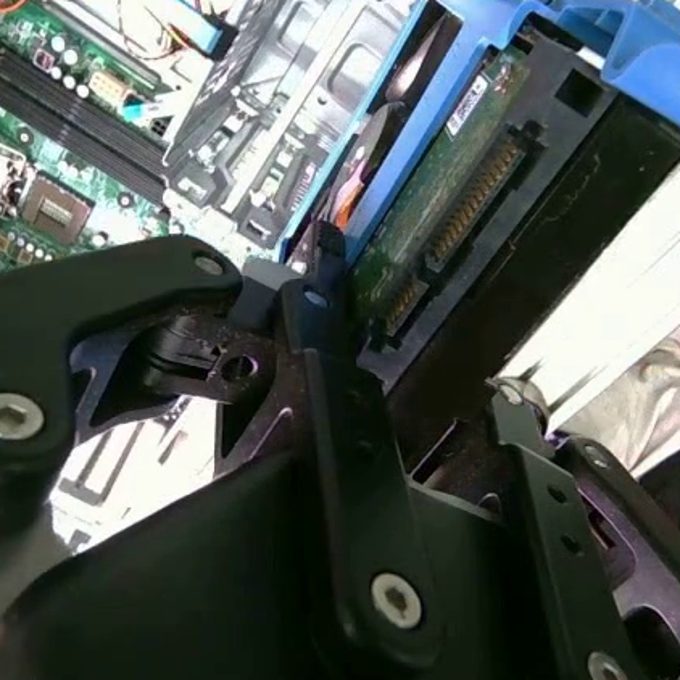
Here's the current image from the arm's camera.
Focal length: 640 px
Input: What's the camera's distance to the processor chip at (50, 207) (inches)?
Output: 17.6 inches
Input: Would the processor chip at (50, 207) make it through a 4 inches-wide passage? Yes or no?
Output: Yes
